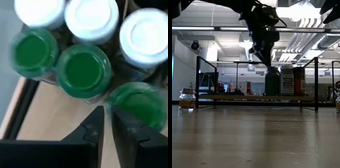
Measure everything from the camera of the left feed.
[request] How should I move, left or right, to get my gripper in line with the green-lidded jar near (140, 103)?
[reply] right
